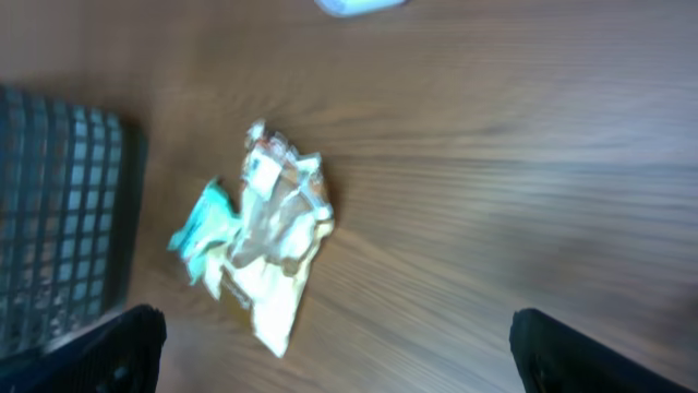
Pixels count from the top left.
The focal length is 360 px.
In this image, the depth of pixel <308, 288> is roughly 0.371 m.
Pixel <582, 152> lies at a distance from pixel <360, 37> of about 0.219 m.
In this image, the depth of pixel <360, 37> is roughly 0.344 m.
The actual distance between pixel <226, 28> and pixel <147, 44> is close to 0.212 m.
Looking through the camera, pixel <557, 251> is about 0.244 m away.
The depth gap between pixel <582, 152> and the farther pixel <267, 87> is 0.178 m.
